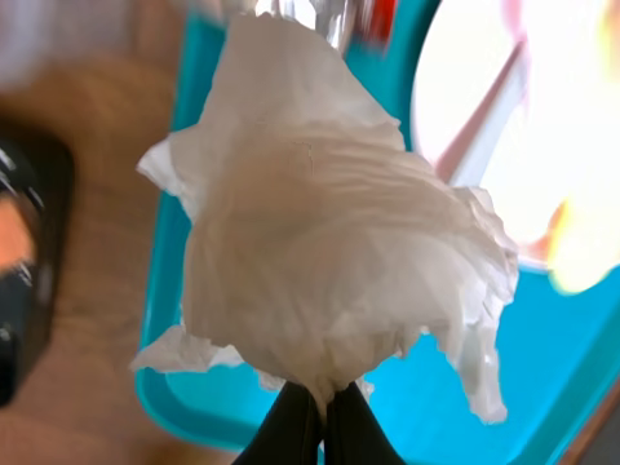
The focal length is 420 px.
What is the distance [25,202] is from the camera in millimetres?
248

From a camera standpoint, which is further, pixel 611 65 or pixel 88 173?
pixel 88 173

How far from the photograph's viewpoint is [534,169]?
21.9 cm

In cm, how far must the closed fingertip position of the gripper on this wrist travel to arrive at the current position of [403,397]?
22.9

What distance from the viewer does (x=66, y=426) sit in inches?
13.04

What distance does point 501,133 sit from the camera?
211 mm

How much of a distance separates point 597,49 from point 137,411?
0.371 meters

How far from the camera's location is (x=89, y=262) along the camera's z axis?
10.81 inches

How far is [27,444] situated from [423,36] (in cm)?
41.4

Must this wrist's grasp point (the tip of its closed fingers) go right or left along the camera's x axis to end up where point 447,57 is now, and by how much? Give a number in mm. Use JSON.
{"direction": "right", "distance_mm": 64}

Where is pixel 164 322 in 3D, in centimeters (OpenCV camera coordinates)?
(-9.6, 5.9, 27.9)

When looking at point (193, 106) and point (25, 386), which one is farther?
point (25, 386)

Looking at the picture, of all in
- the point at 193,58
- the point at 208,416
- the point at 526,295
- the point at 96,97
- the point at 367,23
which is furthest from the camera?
the point at 208,416

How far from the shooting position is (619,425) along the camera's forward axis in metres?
0.290

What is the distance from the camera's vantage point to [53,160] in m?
0.232

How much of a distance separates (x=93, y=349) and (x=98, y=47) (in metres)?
0.201

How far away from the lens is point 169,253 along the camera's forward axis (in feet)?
0.843

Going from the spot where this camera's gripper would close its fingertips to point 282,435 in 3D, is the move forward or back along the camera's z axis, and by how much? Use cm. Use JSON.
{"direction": "back", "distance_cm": 3.4}

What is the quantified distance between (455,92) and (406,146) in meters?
0.036

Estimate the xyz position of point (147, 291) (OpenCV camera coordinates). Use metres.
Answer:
(-0.100, 0.036, 0.262)

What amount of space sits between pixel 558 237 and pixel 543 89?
0.260 feet

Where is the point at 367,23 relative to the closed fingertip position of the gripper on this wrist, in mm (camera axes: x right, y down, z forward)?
(24, -128, 93)

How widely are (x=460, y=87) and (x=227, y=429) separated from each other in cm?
27.7

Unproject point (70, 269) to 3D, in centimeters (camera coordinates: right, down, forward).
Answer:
(-15.6, 2.4, 27.7)

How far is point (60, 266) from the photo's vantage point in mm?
273

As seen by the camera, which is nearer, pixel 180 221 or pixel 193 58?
pixel 193 58

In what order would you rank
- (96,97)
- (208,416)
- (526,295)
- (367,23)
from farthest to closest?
(208,416) → (526,295) → (96,97) → (367,23)
